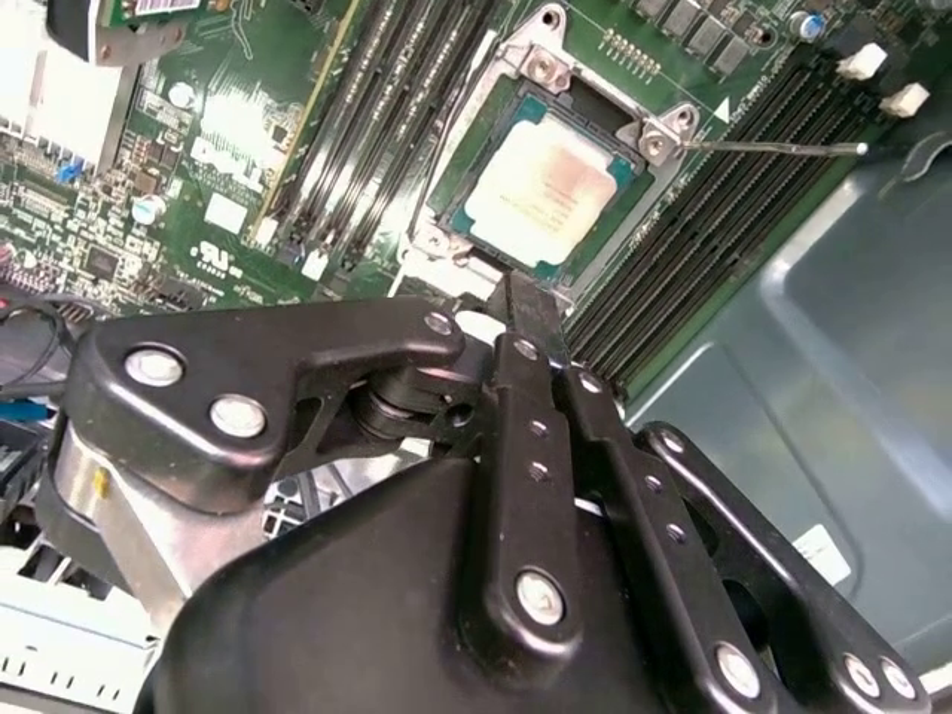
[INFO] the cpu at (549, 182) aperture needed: 43 millimeters
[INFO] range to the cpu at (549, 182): 203 millimeters
